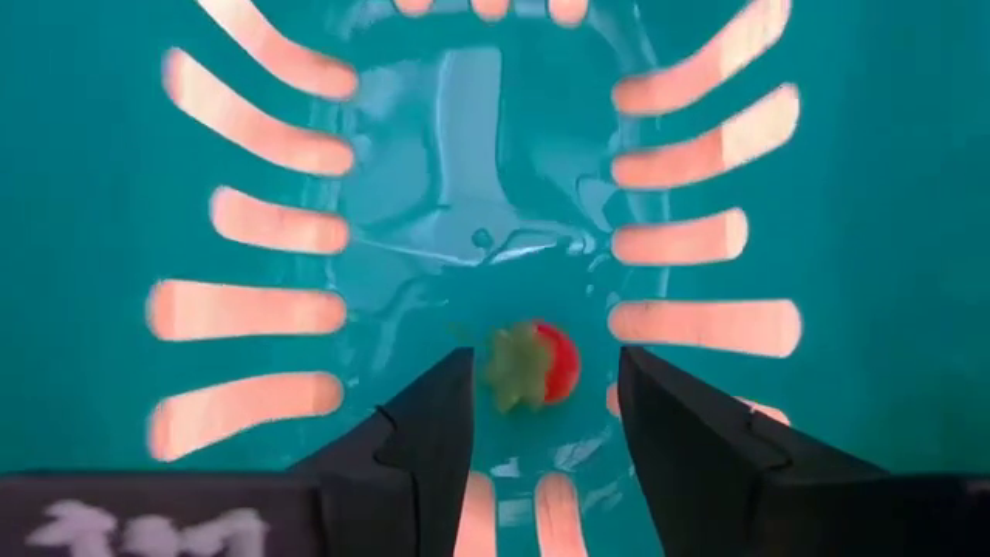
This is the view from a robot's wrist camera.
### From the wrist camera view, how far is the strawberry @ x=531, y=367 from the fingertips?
about 0.056 m

